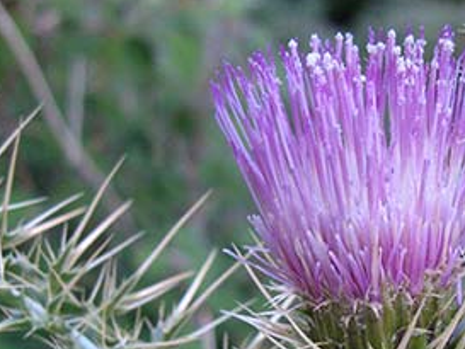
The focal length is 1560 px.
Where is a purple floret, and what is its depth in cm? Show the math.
Location: (363, 162)
Endpoints: (281, 50), (452, 285)
Apparent size = √((452 - 281)² + (285 - 50)²) = 291 px
True size ≈ 2.9 cm
Depth = focal length × true size / apparent size = 1560 × 2.9 / 291 = 15.5 cm
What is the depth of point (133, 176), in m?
0.320
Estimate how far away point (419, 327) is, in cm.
15.9
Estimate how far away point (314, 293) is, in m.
0.159
